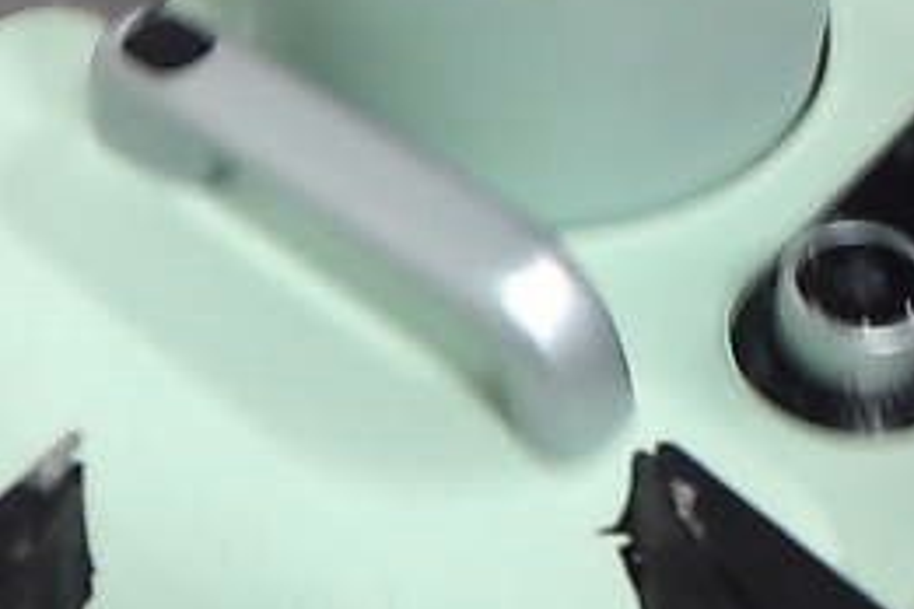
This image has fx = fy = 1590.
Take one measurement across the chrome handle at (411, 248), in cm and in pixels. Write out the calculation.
Actual size ≈ 13.6 cm
Opposite edges: (111, 29), (629, 407)
Size in the image = √((629 - 111)² + (407 - 29)²) = 641 px
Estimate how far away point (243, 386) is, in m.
0.319
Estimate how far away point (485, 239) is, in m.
0.287
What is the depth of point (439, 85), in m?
0.354
